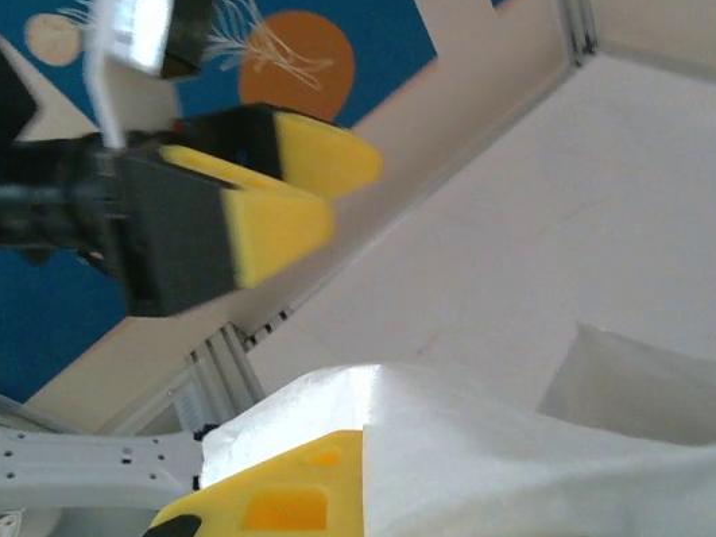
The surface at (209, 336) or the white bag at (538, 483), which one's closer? The white bag at (538, 483)
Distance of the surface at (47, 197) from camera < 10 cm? No
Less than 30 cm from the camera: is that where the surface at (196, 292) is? Yes
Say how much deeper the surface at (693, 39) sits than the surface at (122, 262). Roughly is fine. 50 cm
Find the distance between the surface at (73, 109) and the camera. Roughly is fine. 56 cm
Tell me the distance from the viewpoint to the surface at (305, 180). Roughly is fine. 29 cm
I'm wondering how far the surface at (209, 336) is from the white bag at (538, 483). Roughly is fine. 81 cm
